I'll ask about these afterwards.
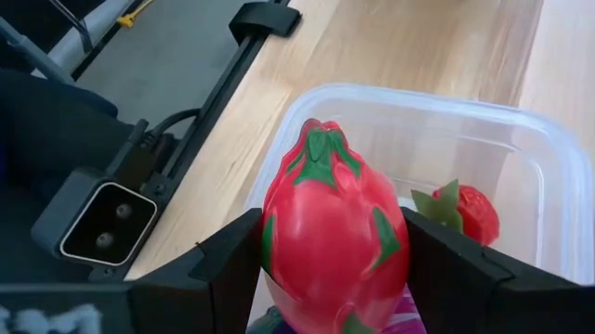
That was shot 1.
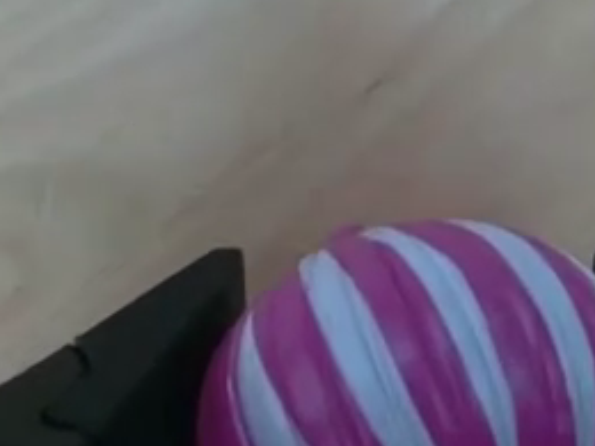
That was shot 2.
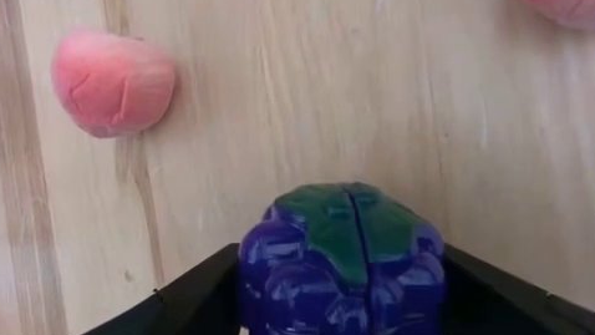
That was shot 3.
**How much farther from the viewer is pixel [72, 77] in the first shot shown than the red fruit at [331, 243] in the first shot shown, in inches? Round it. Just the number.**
57

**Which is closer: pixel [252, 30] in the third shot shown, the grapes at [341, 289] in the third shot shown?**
grapes at [341, 289] in the third shot shown

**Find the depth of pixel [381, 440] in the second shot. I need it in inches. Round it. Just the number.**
3

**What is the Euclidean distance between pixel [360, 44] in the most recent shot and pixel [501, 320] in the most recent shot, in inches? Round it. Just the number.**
3

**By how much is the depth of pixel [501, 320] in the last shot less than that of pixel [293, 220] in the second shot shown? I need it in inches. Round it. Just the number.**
2

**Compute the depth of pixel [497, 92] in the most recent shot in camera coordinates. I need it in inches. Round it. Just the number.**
4

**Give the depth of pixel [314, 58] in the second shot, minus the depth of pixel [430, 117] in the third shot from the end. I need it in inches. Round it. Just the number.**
-3

